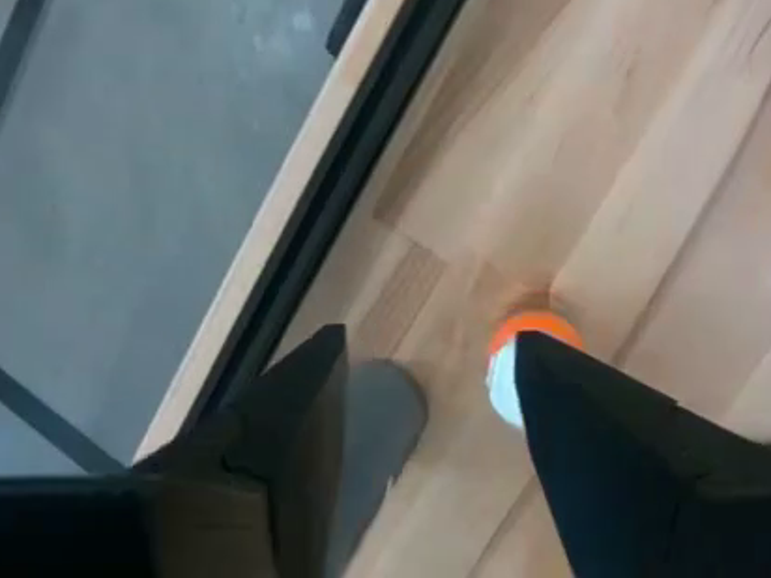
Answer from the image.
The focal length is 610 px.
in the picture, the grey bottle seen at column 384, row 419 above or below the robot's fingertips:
below
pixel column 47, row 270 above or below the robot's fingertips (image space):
above
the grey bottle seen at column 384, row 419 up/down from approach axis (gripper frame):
0.091 m down
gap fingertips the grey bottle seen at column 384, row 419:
0.141 m
